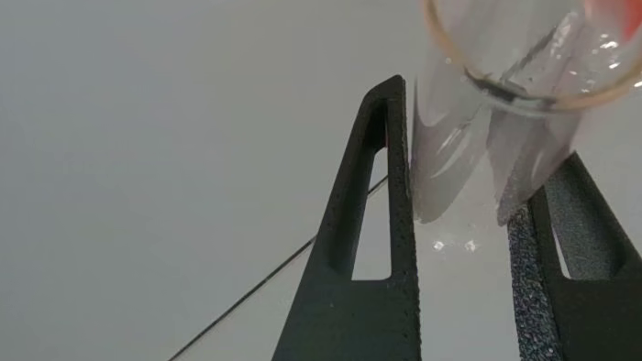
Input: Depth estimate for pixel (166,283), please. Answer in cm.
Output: about 50.6 cm
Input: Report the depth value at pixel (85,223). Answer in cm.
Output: about 51.3 cm
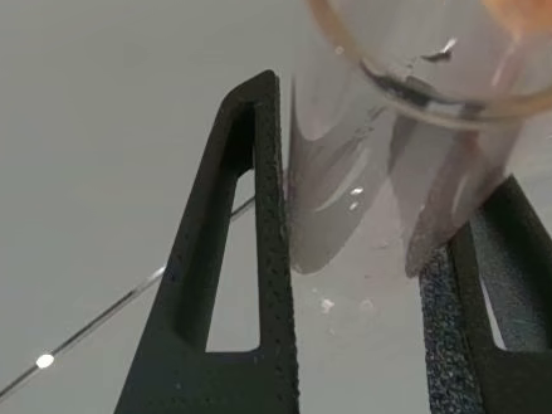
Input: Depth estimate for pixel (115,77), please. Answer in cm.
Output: about 38.8 cm
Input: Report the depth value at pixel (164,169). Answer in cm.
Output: about 39.5 cm
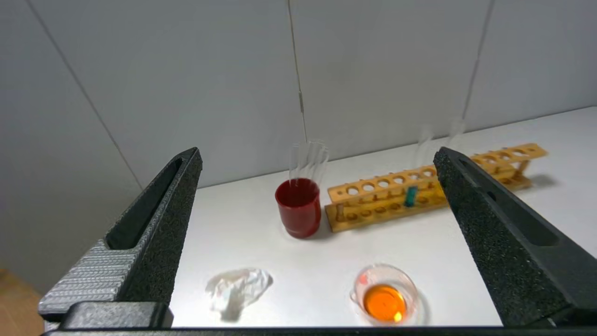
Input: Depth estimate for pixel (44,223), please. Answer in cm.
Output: about 74.1 cm
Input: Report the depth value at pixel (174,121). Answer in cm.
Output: about 63.0 cm
